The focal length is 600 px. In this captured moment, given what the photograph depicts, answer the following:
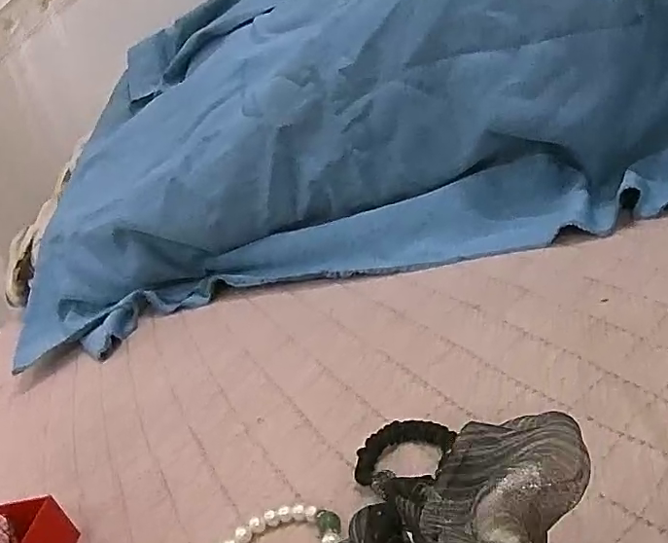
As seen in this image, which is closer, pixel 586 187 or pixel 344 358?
pixel 344 358

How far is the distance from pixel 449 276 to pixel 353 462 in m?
0.200

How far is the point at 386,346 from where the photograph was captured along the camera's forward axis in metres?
0.406

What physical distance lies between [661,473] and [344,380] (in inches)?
8.53

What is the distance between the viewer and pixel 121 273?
2.246 feet

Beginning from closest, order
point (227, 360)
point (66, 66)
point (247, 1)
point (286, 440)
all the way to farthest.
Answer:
point (286, 440), point (227, 360), point (247, 1), point (66, 66)

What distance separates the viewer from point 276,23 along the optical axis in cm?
72.9

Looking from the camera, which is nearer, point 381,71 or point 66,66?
point 381,71

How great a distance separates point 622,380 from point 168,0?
3.033 ft

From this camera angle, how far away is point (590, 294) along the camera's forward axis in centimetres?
36.6

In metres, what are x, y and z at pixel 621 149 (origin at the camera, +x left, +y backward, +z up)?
(-0.244, -0.477, 0.118)

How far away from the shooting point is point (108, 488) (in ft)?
1.284

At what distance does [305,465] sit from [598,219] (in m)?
0.300

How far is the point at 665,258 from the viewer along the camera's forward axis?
14.67 inches

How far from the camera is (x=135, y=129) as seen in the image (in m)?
0.819

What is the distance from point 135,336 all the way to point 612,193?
0.508 metres

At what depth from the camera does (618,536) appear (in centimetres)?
20.0

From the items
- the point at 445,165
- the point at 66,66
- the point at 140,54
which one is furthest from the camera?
the point at 66,66

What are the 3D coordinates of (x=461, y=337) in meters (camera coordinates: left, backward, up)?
(-0.082, -0.379, -0.042)

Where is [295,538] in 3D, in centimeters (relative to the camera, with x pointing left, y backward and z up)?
(2.4, -27.9, -13.1)

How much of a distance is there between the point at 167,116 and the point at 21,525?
55.1 cm

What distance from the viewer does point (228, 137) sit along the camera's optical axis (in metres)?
0.613
